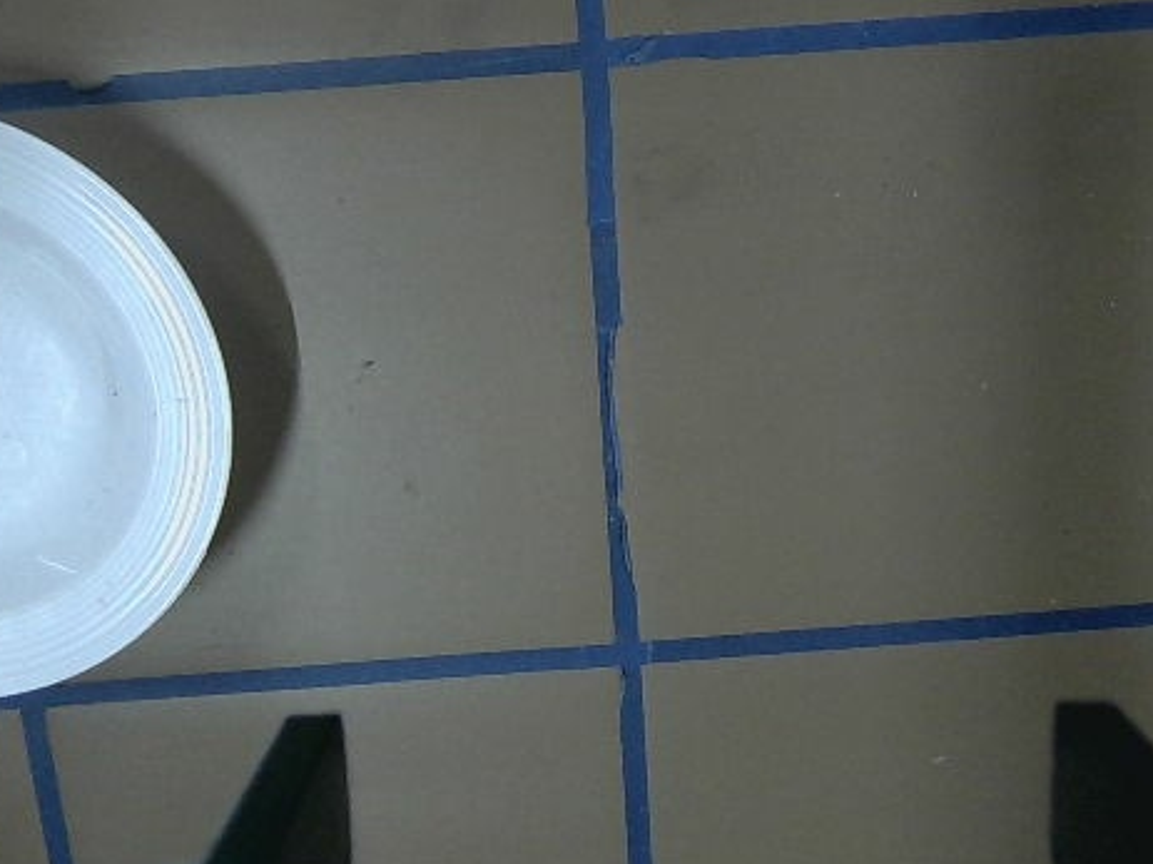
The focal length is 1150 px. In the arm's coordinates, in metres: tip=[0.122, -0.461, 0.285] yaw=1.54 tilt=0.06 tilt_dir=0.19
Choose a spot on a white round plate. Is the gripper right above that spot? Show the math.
White round plate: pixel (16, 392)
Going straight down, the gripper lands at: (629, 356)
Error right in the image: about -0.232 m
Error up in the image: about -0.007 m
Image right, in the arm's axes = (cos(yaw), sin(yaw)) = (cos(1.54), sin(1.54)) = (0.031, 1.000)
Image up, in the arm's axes = (-sin(yaw), cos(yaw)) = (-1.000, 0.031)
Move = error right * image right + error up * image up = -0.232 * (0.031, 1.000) + (-0.007) * (-1.000, 0.031) = (0.000, -0.232) m
Target = tip + move = (0.122, -0.461) + (0.000, -0.232) = (0.122, -0.693) m
Distance to move = sqrt(0.000^2 + (-0.232)^2) = 0.232 m
Lined up (within 0.02 m)? 0.232 >= 0.02, so no
